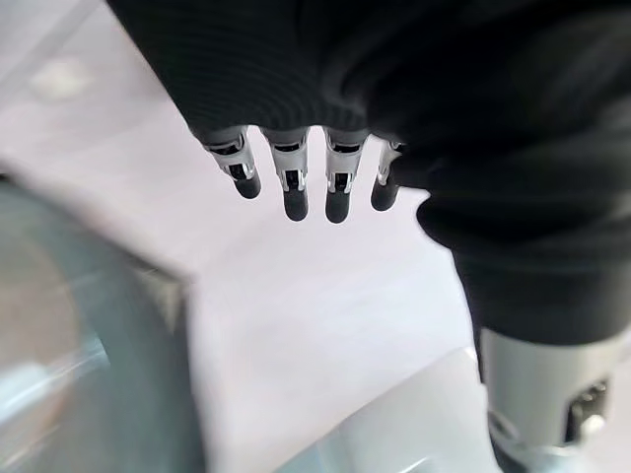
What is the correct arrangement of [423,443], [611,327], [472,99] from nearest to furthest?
1. [472,99]
2. [611,327]
3. [423,443]

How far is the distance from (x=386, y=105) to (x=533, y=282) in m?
0.049

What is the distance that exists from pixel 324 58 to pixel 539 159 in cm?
3.6

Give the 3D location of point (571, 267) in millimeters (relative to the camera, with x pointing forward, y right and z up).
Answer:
(61, 49, -3)

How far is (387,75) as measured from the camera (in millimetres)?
47

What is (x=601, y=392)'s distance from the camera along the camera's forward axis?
8.3 cm

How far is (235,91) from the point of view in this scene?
0.200ft

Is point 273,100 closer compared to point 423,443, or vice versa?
point 273,100

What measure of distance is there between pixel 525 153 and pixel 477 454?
22.4cm

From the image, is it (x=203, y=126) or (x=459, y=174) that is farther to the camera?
(x=203, y=126)

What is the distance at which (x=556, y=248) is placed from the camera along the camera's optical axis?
53mm

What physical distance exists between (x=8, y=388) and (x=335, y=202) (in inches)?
9.50

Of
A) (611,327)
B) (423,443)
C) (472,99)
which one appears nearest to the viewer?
(472,99)

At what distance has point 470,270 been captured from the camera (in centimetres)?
6.0

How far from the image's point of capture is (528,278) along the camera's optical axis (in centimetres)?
6.4

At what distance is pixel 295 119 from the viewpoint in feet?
0.222

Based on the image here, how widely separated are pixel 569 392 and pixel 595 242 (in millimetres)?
46

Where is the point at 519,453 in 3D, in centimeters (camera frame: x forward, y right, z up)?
(9.9, 6.3, -6.4)

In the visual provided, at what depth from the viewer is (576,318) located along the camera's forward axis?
6.9 centimetres

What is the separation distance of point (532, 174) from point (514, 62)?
0.015 metres

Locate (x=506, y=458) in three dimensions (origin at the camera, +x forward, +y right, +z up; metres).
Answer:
(0.105, 0.062, -0.069)

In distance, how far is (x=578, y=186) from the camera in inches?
2.12
